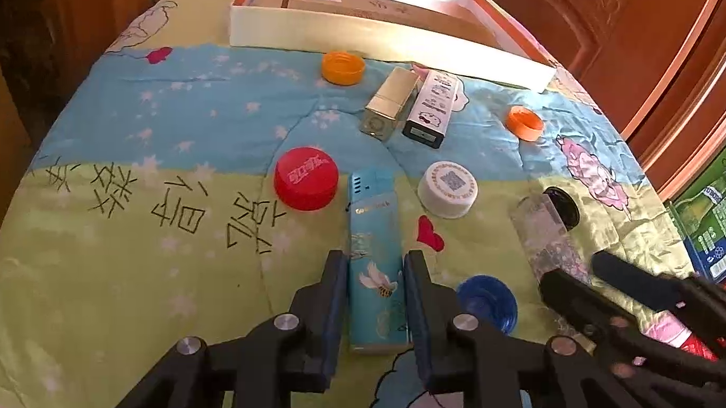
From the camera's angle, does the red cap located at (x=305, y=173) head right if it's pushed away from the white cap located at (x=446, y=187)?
no

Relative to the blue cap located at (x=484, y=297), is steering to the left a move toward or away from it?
away from

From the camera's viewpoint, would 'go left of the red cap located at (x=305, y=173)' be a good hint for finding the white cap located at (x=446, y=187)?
no

